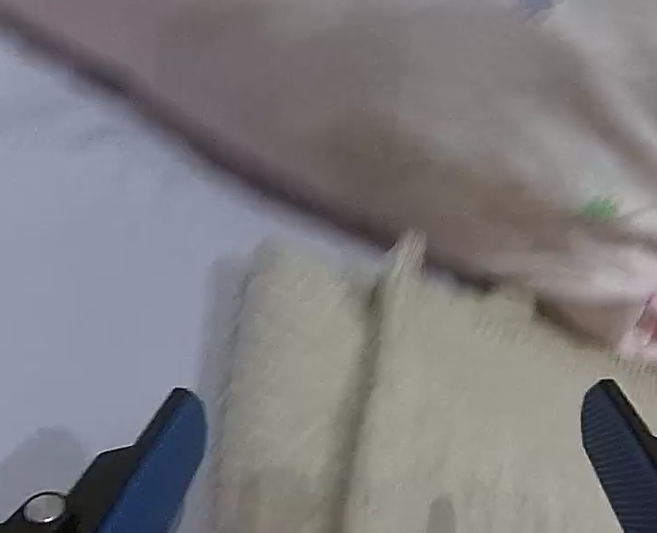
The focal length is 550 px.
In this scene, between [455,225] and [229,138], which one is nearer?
[229,138]

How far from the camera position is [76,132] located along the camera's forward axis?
0.203 m

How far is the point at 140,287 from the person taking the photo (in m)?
0.186

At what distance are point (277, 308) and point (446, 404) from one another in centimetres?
8.6

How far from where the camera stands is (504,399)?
0.841 feet

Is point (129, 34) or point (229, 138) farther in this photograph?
point (229, 138)

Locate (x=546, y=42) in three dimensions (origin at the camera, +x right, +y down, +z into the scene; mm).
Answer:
(85, -90, 196)

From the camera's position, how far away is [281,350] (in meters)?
0.199

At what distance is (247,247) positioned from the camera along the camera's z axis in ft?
0.736

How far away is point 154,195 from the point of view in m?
0.212

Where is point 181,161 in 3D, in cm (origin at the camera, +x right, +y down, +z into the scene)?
(-6.3, -4.4, 22.8)

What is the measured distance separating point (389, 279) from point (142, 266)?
110mm

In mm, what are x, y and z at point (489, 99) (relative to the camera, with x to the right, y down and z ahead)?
(64, -68, 210)

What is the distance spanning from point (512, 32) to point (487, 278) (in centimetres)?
13.6

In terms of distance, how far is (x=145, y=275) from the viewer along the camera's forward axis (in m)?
0.189

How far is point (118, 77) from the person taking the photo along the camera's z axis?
0.693 ft

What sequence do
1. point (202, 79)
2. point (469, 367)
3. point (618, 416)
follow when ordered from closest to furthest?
point (618, 416) → point (202, 79) → point (469, 367)

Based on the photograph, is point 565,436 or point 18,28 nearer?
point 18,28

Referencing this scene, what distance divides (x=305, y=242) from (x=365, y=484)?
4.29 inches

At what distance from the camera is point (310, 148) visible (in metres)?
0.225

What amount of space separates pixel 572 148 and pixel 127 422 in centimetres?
21.2

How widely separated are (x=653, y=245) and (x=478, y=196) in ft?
0.442

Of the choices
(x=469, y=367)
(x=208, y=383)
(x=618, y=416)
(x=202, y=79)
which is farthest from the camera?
(x=469, y=367)
